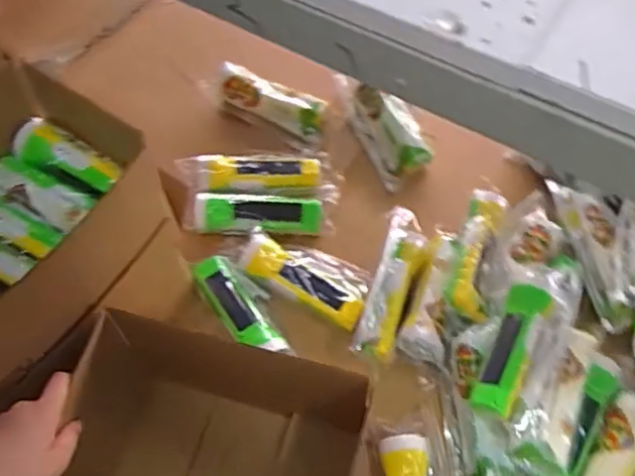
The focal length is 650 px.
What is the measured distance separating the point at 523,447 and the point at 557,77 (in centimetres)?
45.2

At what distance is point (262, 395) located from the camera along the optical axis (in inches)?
28.34

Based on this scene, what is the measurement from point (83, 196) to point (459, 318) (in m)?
0.447

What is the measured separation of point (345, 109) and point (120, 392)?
528mm

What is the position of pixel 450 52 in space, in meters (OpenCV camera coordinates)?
(0.073, -0.102, 0.357)

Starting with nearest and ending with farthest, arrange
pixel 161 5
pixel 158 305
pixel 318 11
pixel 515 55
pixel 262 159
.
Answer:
pixel 515 55 → pixel 318 11 → pixel 158 305 → pixel 262 159 → pixel 161 5

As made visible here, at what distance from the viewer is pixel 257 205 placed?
858mm

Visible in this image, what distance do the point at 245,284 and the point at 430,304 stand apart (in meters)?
0.231

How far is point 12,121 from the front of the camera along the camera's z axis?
0.672 meters

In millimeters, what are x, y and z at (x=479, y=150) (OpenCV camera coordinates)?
(236, -127, 946)

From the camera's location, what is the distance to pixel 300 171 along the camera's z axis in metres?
0.894

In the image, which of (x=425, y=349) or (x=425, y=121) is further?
(x=425, y=121)

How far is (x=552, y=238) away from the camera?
0.840m

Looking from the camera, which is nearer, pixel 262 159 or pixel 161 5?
pixel 262 159

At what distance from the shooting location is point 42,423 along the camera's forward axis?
0.536 m

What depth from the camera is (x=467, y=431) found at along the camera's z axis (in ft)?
2.371

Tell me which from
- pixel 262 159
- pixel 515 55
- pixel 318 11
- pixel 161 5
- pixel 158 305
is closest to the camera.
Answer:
pixel 515 55

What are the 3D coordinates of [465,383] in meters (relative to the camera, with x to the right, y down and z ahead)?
(0.170, 0.168, 0.748)

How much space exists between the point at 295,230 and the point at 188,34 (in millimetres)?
391

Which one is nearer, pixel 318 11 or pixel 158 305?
pixel 318 11

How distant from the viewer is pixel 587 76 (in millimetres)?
339

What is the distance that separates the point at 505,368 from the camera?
70.0 cm

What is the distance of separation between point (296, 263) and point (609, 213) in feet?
1.363
